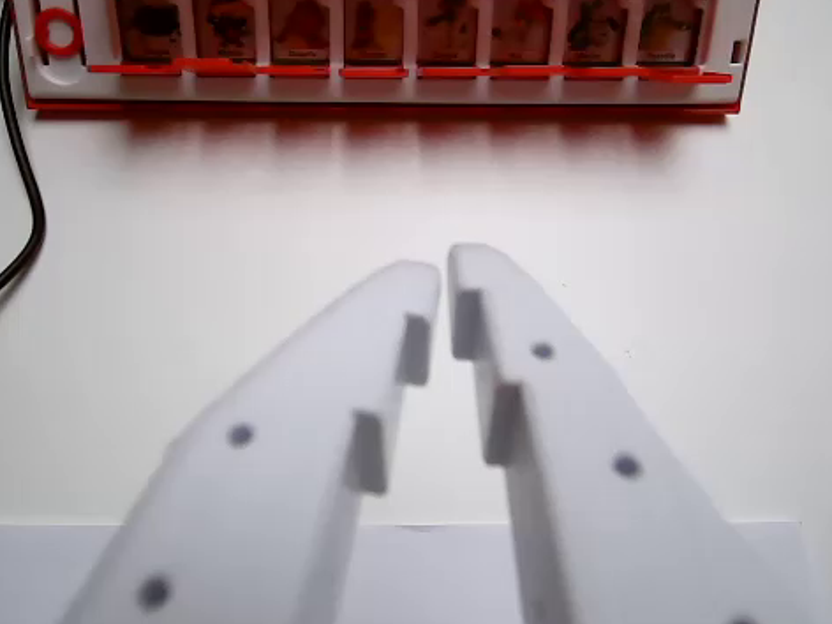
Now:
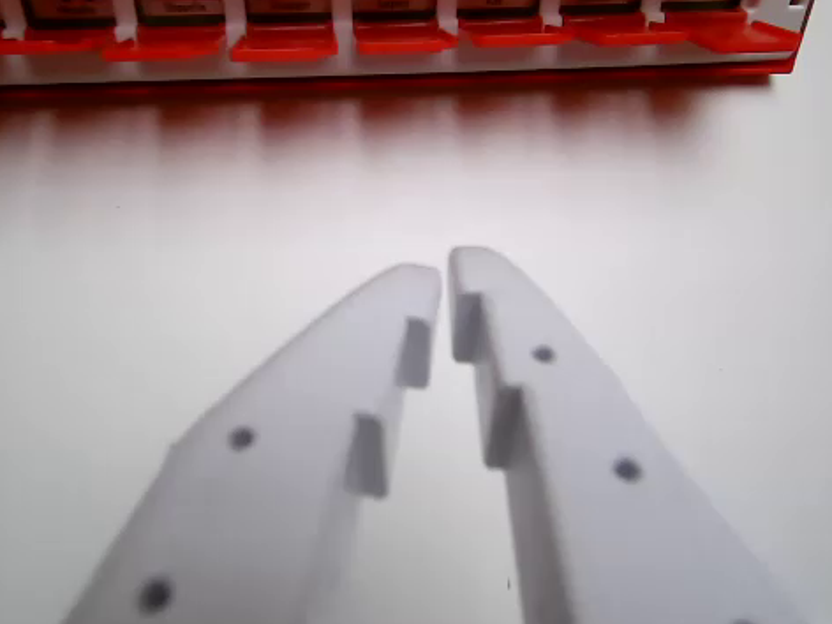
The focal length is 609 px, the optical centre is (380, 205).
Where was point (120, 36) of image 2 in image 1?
[259, 66]
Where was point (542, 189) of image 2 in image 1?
[551, 188]
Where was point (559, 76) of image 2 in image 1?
[564, 110]
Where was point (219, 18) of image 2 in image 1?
[325, 61]
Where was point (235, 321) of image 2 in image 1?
[324, 265]
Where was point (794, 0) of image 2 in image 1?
[733, 60]
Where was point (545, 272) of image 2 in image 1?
[554, 244]
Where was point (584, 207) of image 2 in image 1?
[583, 201]
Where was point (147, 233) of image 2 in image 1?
[263, 203]
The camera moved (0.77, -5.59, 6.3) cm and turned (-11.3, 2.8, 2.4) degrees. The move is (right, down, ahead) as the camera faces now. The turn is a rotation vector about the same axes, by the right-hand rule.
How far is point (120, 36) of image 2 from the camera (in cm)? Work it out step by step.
Same point in image 1: (259, 66)
Lens distortion: small
With the camera's turn undone = (259, 66) rotated by (11.3, -2.8, -2.4) degrees = (209, -64)
Disparity in y = -64 − 36 = -100 px
Pixels from centre = -64 − 205 = -269 px
Depth = (focal length × move down − pixels from centre × move ahead) ÷ disparity = (609 × (-5.59) − (-269) × 6.3) ÷ (-100) = (-3404.31 − (-1694.7)) ÷ (-100) = -1709.61 ÷ (-100) = 17.1 cm
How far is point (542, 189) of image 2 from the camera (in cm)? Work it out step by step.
Same point in image 1: (551, 188)
Lens distortion: small
With the camera's turn undone = (551, 188) rotated by (11.3, -2.8, -2.4) degrees = (520, 60)
Disparity in y = 60 − 189 = -129 px
Pixels from centre = 60 − 205 = -145 px
Depth = (focal length × move down − pixels from centre × move ahead) ÷ disparity = (609 × (-5.59) − (-145) × 6.3) ÷ (-129) = (-3404.31 − (-913.5)) ÷ (-129) = -2490.81 ÷ (-129) = 19.3 cm
